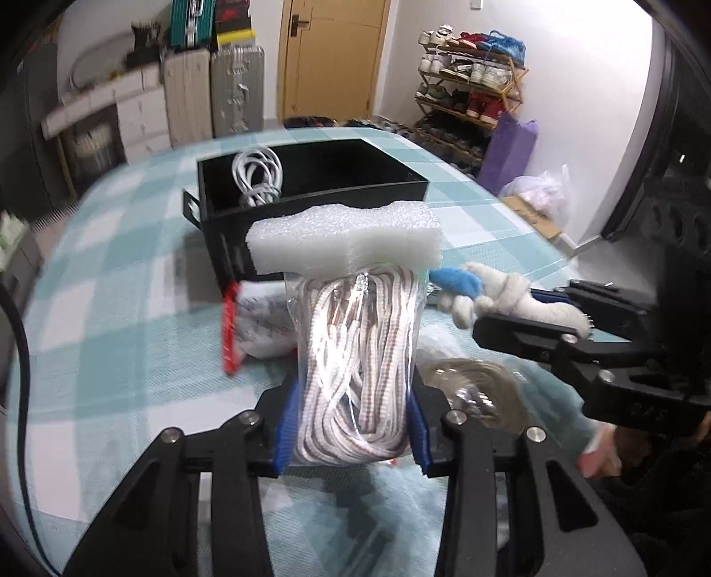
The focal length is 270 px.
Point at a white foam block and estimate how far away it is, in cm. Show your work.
Location: (346, 240)
Edges: (248, 249), (442, 233)
Span in the image = sqrt((442 - 248)^2 + (249 - 233)^2) = 195 px
Real span ≈ 8.0 cm
Distance from the camera = focal length * real span / span in the image = 270 * 8.0 / 195 = 11.1 cm
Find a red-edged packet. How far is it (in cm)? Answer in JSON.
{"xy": [230, 329], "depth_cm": 16.1}
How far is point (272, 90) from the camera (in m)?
1.714
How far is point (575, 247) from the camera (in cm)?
105.8
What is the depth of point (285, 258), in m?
0.104
